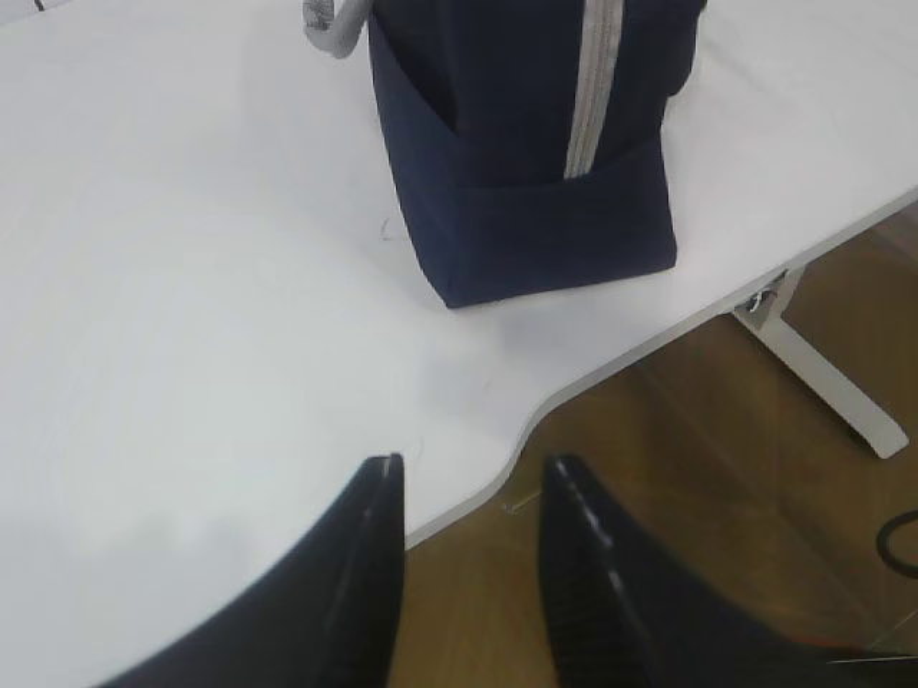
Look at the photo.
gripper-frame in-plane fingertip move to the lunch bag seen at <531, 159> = 2.8 centimeters to the right; 3.1 centimeters up
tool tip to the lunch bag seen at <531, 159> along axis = 21.7 centimeters
